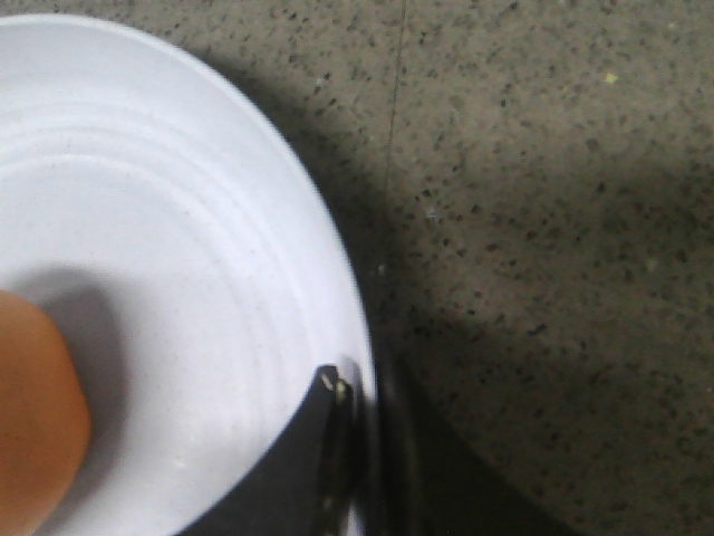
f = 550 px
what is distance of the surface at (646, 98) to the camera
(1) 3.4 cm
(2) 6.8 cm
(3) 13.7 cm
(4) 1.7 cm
(3) 13.7 cm
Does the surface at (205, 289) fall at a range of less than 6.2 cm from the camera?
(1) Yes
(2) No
(2) No
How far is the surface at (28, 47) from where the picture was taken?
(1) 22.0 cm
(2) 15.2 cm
(2) 15.2 cm
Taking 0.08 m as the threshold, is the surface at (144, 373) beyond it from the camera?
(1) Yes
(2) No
(1) Yes
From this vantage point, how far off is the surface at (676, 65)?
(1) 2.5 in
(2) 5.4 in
(2) 5.4 in
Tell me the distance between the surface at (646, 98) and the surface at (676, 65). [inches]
0.4 in
